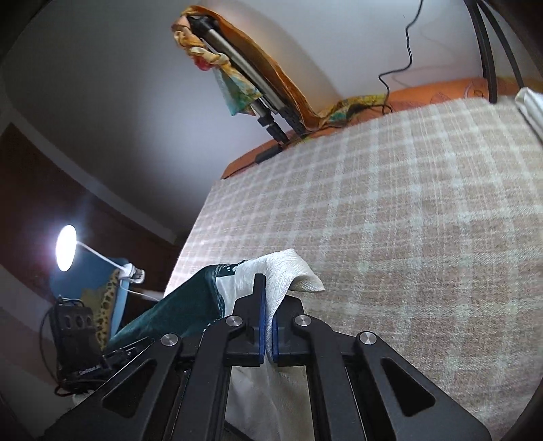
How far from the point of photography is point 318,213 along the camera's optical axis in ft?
0.721

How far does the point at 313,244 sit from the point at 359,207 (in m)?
0.058

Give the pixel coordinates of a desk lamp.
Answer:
[66, 247]

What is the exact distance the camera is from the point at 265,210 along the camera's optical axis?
302mm

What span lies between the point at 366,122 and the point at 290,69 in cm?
16.0

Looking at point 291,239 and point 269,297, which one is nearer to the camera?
point 269,297

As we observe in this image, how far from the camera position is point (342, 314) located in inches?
5.61

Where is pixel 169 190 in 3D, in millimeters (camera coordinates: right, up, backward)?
(-441, 144, -851)

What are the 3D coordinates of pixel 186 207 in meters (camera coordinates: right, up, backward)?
(-0.386, 0.072, -0.937)

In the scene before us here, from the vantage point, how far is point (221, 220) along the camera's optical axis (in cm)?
39.0

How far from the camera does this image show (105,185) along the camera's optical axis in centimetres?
112.9

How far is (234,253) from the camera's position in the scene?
296 millimetres

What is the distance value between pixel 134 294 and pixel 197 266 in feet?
1.763

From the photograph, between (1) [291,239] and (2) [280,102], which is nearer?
(1) [291,239]

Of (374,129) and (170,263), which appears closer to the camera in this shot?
(374,129)

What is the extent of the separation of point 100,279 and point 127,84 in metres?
0.795

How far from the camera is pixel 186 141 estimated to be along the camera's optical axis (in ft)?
1.744

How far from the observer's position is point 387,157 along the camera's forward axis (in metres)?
0.193
